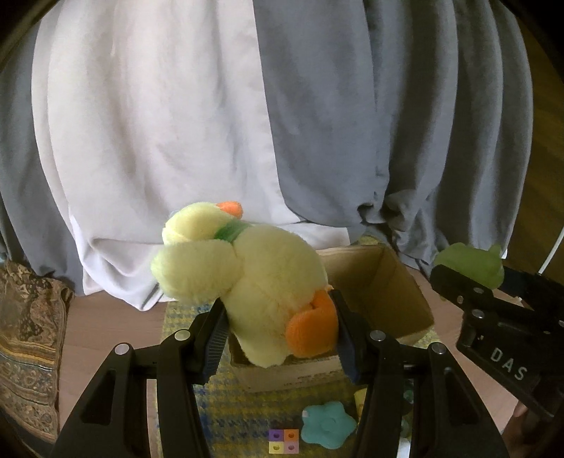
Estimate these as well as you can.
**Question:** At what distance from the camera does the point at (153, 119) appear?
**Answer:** 24.7cm.

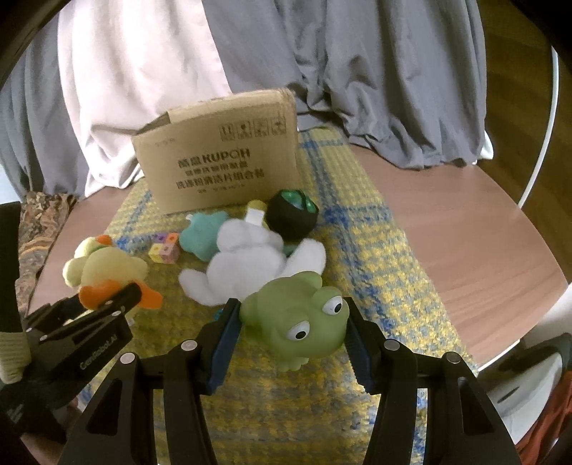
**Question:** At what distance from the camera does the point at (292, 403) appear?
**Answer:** 15.3cm.

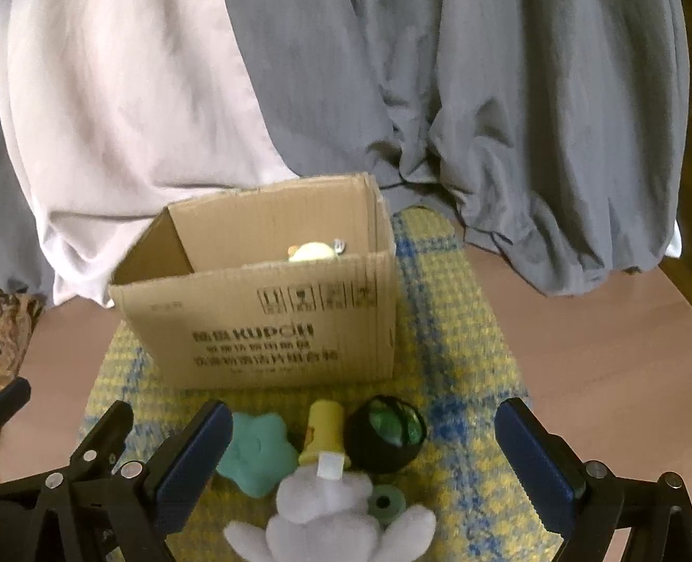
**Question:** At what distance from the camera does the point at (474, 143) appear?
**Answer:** 41.3cm.

